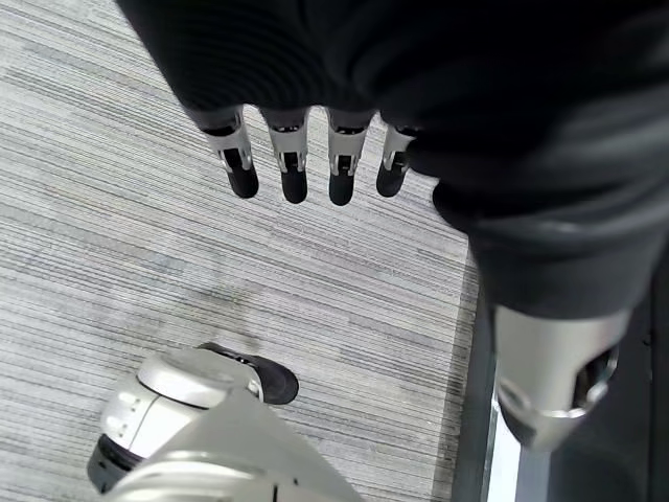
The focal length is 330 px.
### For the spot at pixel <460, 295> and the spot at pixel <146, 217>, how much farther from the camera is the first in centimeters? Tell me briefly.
The spot at pixel <460, 295> is 14.1 centimeters farther back.

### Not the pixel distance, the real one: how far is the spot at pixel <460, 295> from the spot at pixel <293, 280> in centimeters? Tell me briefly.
About 36.3 centimeters, straight-line.

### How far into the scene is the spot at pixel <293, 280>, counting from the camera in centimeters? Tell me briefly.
That's 61.5 centimeters.

